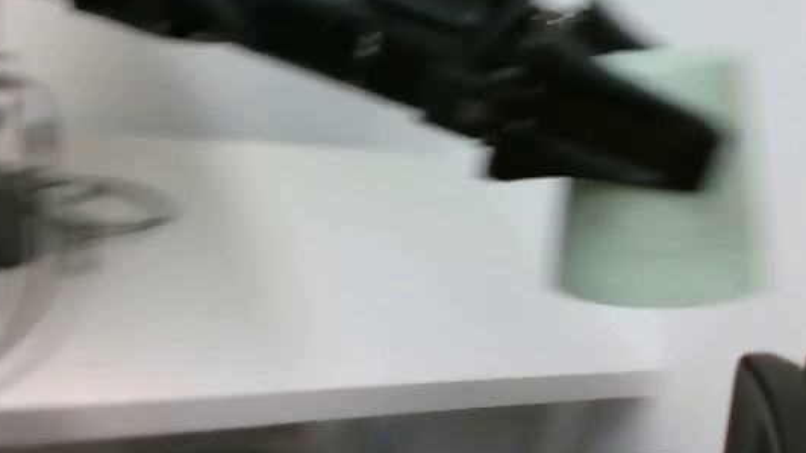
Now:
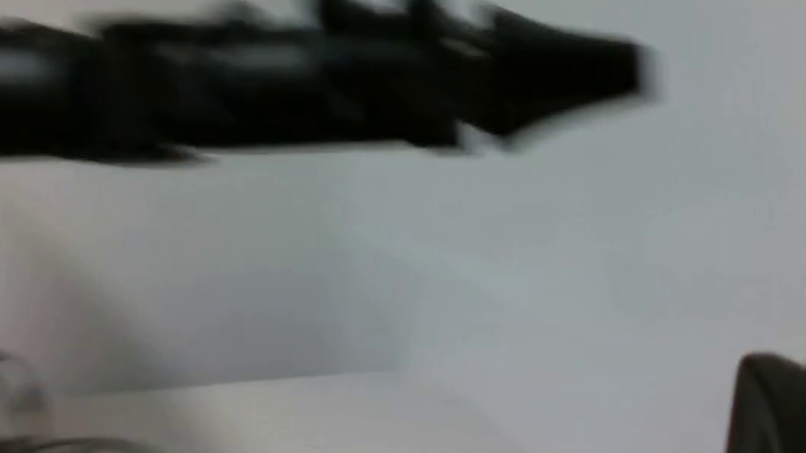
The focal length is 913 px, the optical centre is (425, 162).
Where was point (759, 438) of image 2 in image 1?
on the gripper
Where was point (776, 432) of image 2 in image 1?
on the gripper
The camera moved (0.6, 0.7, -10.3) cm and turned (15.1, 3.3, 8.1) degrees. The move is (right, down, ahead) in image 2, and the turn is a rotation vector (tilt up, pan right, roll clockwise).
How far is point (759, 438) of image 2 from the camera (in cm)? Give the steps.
Same point in image 1: it moves with the camera, so can't triangulate
Depth ~ 10.2 cm
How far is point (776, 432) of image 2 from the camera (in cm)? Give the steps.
Same point in image 1: it moves with the camera, so can't triangulate
Depth ~ 9.4 cm
